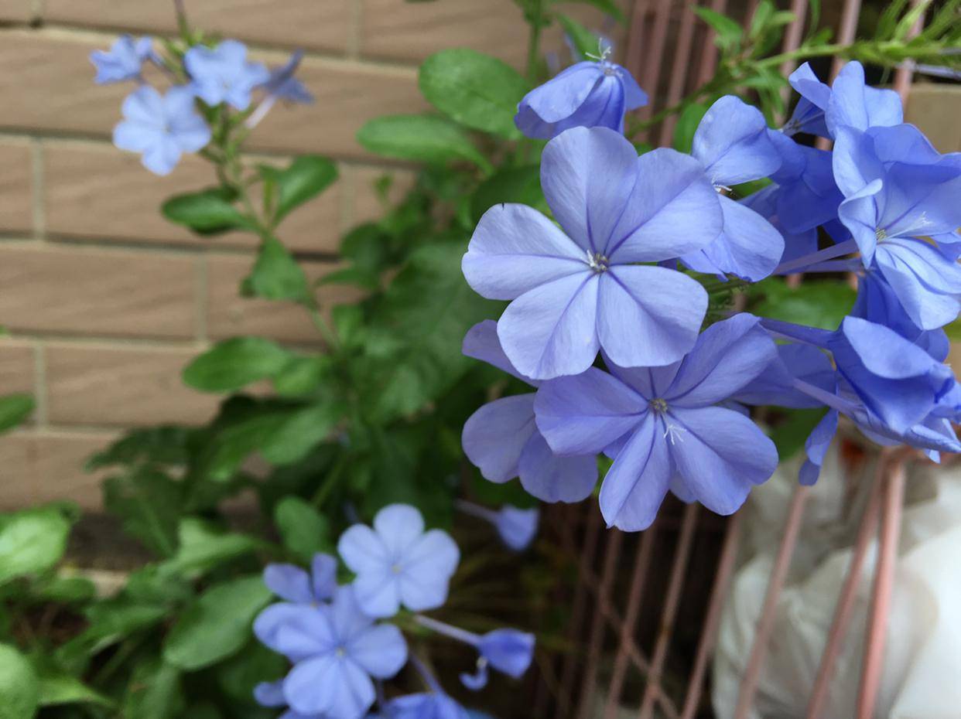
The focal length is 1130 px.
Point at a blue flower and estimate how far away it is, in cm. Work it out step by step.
Position in the image: (596, 257)
Edge pixels: (511, 362), (685, 157)
Size in pixels = √((685 − 511)² + (362 − 157)²) = 269 px
Actual size ≈ 2.9 cm
Distance = focal length × actual size ÷ size in pixels = 1130 × 2.9 ÷ 269 = 12.2 cm
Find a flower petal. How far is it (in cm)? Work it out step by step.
Position in the image: (648, 315)
Edge pixels: (596, 322), (706, 305)
Size in pixels = √((706 − 596)² + (322 − 305)²) = 111 px
Actual size ≈ 1.2 cm
Distance = focal length × actual size ÷ size in pixels = 1130 × 1.2 ÷ 111 = 12.2 cm
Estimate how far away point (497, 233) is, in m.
0.12
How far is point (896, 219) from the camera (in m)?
0.13
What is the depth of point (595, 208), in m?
0.12
